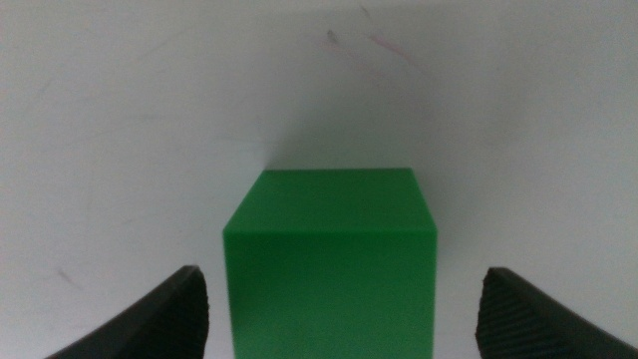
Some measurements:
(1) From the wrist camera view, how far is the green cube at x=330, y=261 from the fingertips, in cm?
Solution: 1.1
